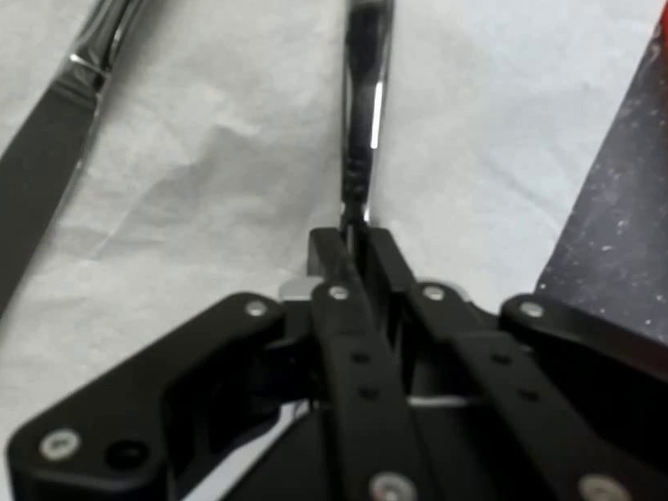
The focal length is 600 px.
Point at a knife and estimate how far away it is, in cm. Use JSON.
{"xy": [3, 231], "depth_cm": 17.2}
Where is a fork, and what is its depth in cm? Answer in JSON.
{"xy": [369, 63], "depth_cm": 15.1}
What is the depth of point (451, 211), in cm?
17.3
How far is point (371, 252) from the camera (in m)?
0.160
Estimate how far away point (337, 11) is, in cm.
15.3
